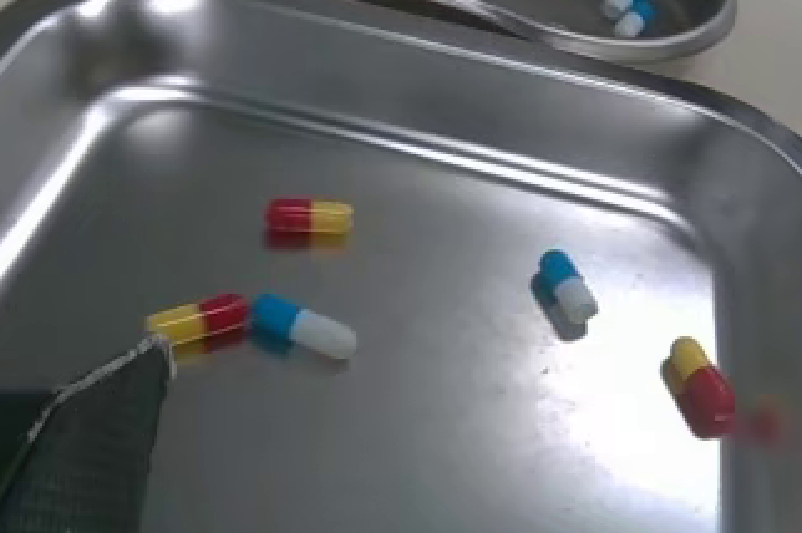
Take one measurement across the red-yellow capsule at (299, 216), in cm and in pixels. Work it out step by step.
Actual size ≈ 1.9 cm
Endpoints: (267, 216), (352, 216)
Size in the image = 352 − 267 = 85 px
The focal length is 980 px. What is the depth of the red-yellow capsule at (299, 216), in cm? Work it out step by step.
Distance = focal length × actual size ÷ size in the image = 980 × 1.9 ÷ 85 = 21.9 cm
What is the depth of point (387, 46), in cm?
25.5
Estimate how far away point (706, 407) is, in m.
0.208
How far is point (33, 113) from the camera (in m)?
0.226
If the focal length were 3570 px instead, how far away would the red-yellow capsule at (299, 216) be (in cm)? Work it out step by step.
Distance = focal length × actual size ÷ size in the image = 3570 × 1.9 ÷ 85 = 79.8 cm
